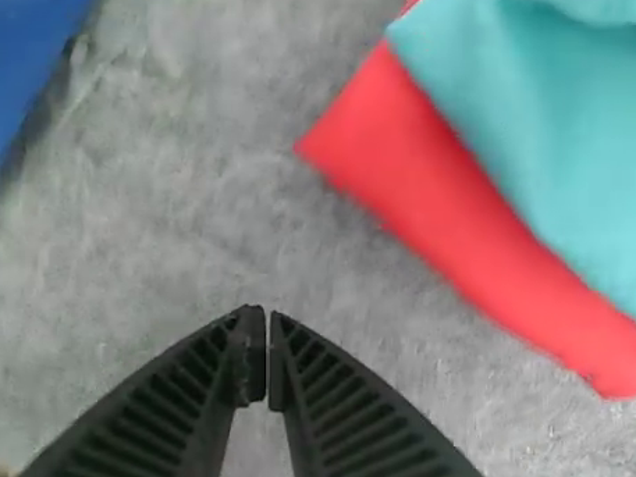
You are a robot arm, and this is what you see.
(1) Find the real distance, not the image one, between the spot at pixel (141, 259) and the red shirt @ (451, 225). (Unit: cm) Tell me briefly.
Solution: approx 11.1 centimetres
(2) What's the camera depth reading for the red shirt @ (451, 225)? (Unit: cm) Tell me briefly.
Solution: I'd estimate 20.2 centimetres.
(3) Which one is less deep in the scene, the spot at pixel (141, 259) or the spot at pixel (557, 66)? Tell me briefly.
Solution: The spot at pixel (557, 66), it seems.
